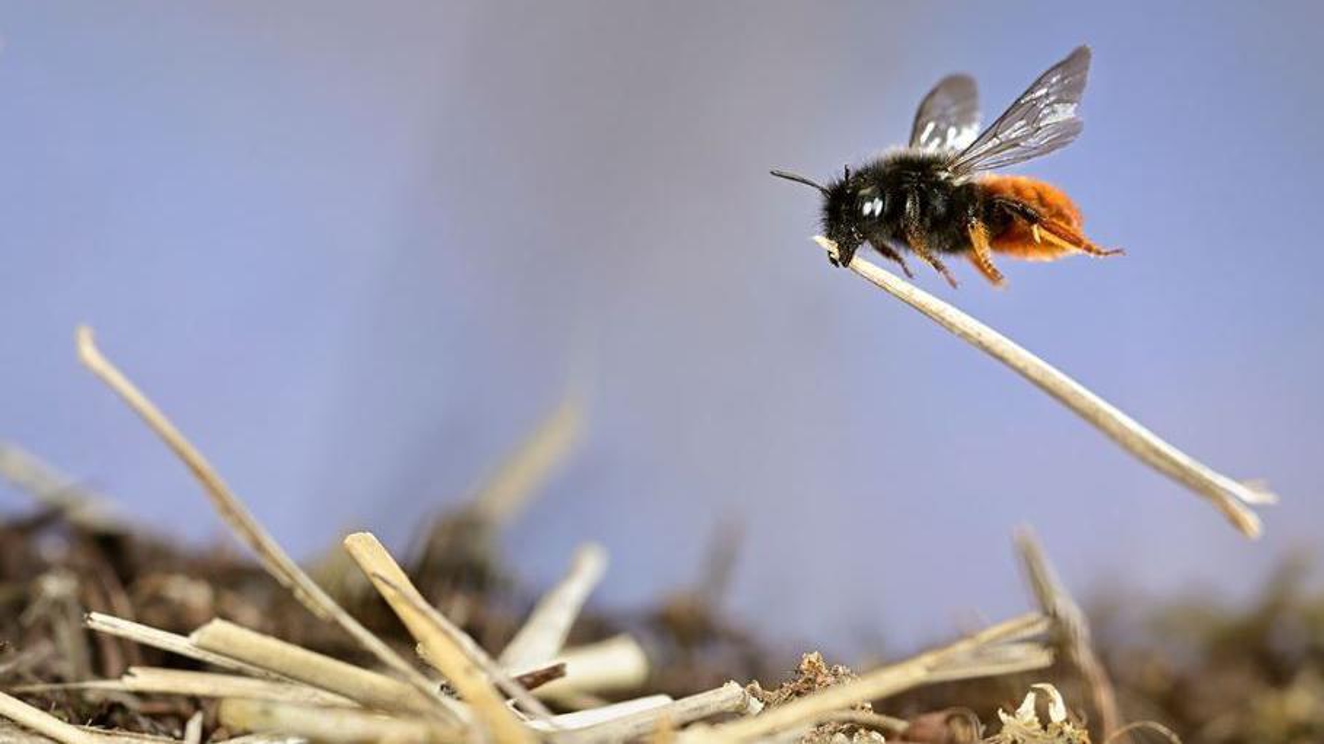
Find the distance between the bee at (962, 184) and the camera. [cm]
Measured from the camera, the bee at (962, 184) is 9.4 centimetres away.
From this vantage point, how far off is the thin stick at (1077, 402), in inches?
In this image, the depth of the thin stick at (1077, 402) is roughly 2.8 inches.
